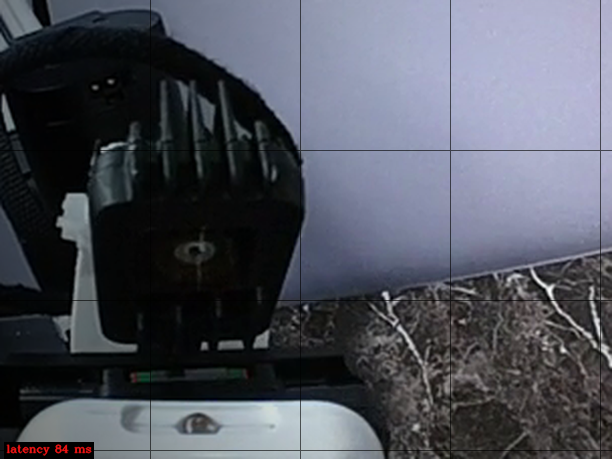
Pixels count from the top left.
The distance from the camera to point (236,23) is 61.3 centimetres.
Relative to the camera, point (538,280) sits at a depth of 70.4 centimetres.
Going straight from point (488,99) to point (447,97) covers 4.3 centimetres.
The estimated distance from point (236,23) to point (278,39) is 4.2 centimetres.
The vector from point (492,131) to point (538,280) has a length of 16.2 centimetres.
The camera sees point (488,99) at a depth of 67.5 centimetres.
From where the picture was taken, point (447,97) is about 67.1 centimetres away.
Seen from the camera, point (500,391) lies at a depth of 59.2 centimetres.
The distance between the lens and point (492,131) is 69.4 centimetres.
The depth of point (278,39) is 62.4 centimetres.
